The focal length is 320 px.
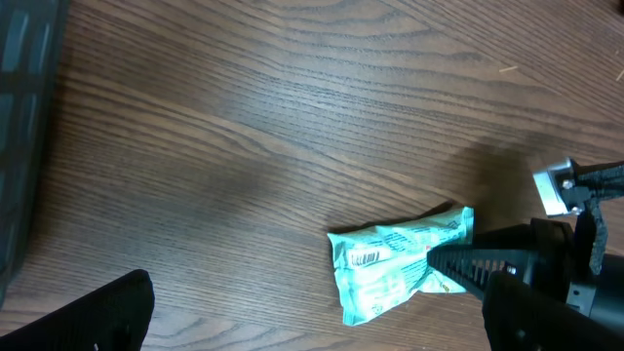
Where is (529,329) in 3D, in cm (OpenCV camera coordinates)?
(5.1, 3.6, 7.3)

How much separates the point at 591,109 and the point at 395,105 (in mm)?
211

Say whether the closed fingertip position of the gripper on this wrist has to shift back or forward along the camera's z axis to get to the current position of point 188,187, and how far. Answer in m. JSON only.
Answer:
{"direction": "forward", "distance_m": 0.140}

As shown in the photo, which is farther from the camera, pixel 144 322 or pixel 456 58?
pixel 456 58

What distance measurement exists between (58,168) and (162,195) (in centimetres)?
6.8

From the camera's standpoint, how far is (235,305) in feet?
0.869

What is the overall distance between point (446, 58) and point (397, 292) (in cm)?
20.6

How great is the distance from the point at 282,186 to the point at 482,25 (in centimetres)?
21.2

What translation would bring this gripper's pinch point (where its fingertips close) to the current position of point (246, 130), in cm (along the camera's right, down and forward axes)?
(-4.9, -6.8, 14.0)

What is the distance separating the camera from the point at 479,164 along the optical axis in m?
0.290

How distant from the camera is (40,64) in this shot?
0.556 ft

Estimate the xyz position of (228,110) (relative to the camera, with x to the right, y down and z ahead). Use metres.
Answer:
(-0.062, -0.048, 0.230)

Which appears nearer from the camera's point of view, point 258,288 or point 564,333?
point 564,333

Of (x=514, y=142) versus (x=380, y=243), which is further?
(x=514, y=142)

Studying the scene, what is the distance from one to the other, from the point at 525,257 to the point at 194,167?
248 millimetres

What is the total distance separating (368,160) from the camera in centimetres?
26.4

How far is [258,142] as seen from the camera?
0.787 feet

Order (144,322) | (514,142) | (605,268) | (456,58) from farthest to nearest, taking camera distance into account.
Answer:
(514,142) → (456,58) → (605,268) → (144,322)

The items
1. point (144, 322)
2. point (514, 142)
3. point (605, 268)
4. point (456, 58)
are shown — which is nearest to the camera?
point (144, 322)

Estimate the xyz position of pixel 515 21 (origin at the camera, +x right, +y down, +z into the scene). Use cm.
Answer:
(17.2, -13.2, 26.7)

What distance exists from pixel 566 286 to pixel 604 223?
0.153ft

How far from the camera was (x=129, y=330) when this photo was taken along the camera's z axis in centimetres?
8.3

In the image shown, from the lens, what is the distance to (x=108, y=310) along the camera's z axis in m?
0.074

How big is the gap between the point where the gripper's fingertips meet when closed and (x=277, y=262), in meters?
0.177

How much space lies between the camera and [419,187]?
0.281m

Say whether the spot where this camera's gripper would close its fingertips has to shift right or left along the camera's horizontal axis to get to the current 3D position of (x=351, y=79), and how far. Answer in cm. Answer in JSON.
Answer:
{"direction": "right", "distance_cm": 3.0}

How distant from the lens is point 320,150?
252 mm
